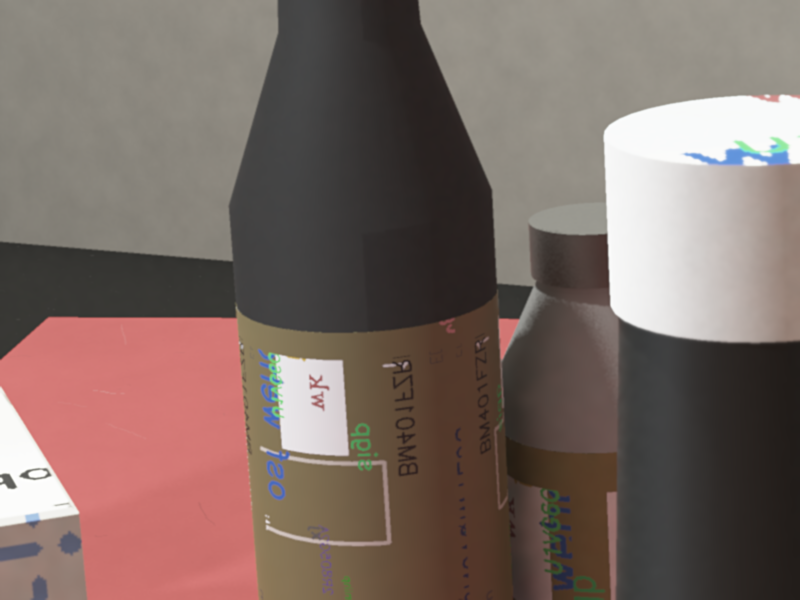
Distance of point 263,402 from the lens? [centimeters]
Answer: 64 cm
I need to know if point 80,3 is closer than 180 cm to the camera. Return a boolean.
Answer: False
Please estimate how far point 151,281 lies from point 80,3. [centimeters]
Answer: 46 cm
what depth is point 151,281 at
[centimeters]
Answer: 436 cm
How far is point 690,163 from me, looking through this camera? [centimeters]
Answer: 26 cm
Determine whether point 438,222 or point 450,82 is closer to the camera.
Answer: Point 438,222
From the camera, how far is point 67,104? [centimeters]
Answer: 451 cm
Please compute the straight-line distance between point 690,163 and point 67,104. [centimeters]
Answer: 429 cm
